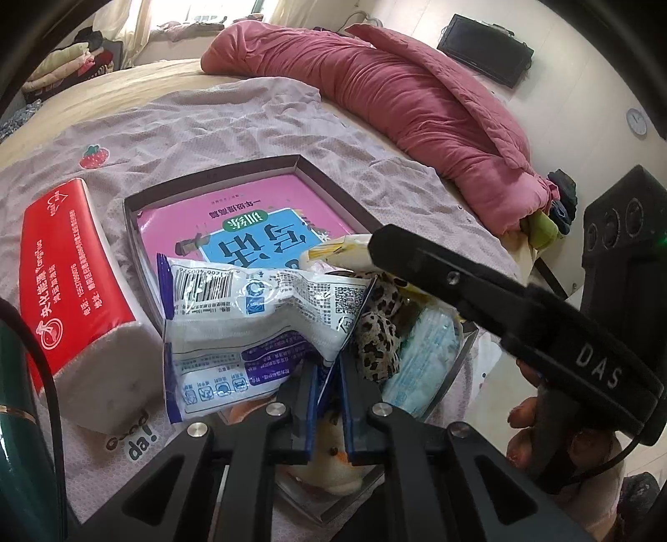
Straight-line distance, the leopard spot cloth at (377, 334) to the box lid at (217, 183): 24 centimetres.
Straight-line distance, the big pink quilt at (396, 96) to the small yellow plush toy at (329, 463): 72 centimetres.
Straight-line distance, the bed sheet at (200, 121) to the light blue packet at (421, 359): 50 centimetres.
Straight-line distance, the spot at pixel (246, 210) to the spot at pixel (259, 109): 37 centimetres.
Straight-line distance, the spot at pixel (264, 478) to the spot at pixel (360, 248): 11 centimetres.
